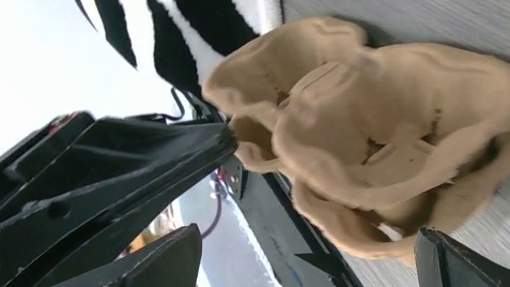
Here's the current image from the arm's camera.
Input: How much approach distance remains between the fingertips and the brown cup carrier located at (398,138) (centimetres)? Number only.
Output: 8.9
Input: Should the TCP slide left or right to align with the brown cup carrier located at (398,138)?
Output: right
